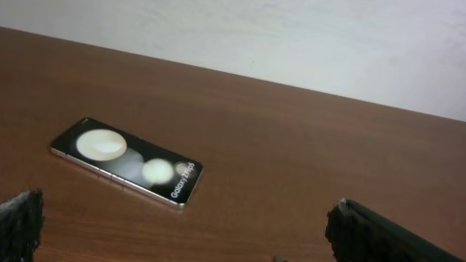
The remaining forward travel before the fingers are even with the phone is 21.6 centimeters.
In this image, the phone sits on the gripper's left.
